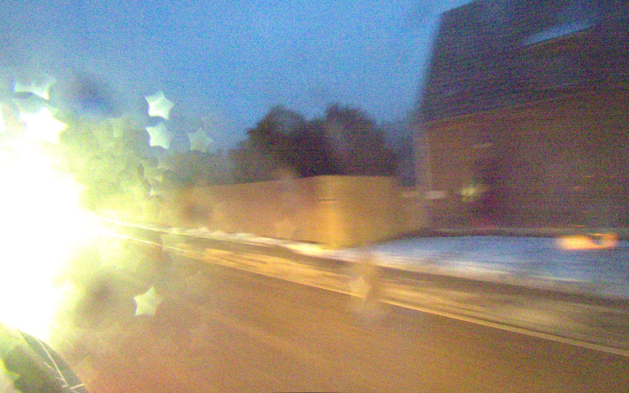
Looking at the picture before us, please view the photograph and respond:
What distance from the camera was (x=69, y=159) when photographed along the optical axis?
50167 millimetres

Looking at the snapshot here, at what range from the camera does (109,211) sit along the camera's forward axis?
965 inches

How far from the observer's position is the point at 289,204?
9.43 meters

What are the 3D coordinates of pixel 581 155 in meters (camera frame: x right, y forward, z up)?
(7.86, 9.45, 1.13)

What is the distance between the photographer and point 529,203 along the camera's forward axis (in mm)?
10225

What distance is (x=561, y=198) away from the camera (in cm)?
975

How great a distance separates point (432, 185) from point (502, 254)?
4.98 metres

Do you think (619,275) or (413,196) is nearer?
(619,275)

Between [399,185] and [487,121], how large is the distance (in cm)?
352

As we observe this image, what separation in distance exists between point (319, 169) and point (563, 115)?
32.0ft

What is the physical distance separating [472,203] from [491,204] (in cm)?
55

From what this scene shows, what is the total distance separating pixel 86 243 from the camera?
12.0m

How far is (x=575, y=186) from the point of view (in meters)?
9.57

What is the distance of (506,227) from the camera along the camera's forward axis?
10618mm

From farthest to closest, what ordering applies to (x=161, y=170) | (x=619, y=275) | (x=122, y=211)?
(x=161, y=170) → (x=122, y=211) → (x=619, y=275)

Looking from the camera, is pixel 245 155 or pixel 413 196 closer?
pixel 413 196

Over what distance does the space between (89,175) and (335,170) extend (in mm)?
46520

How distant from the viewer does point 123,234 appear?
14240 mm

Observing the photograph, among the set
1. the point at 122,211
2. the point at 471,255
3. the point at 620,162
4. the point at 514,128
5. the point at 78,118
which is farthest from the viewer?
the point at 78,118

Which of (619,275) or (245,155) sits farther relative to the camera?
(245,155)

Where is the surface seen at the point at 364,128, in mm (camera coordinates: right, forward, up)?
(3466, 20606, 4069)

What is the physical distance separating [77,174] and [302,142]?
44.9m

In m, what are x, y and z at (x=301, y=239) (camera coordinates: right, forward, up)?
(-0.22, 9.11, -1.20)
